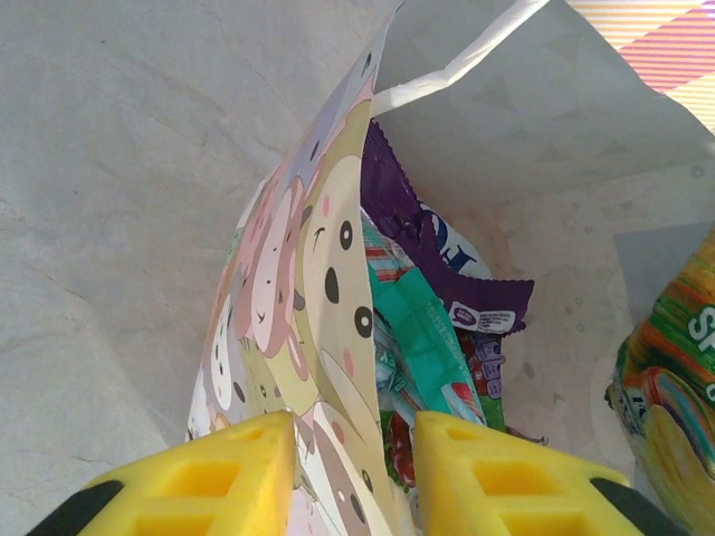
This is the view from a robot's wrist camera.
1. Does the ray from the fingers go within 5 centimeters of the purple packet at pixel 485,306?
No.
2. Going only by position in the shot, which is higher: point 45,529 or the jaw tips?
The jaw tips are higher in the shot.
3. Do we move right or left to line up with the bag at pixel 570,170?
Confirmed: right.
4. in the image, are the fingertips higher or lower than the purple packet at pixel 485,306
The fingertips are lower in the image.
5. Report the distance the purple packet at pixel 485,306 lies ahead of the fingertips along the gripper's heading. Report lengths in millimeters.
102 millimeters or so.
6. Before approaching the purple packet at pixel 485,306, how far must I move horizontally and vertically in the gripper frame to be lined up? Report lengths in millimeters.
The gripper should go 60 millimeters right and 30 millimeters down.
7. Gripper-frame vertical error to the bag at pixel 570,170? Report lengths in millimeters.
The up/down offset of the bag at pixel 570,170 from the tool axis, in the gripper's frame, is 27 millimeters up.
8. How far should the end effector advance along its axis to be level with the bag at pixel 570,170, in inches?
It's 5.0 inches.
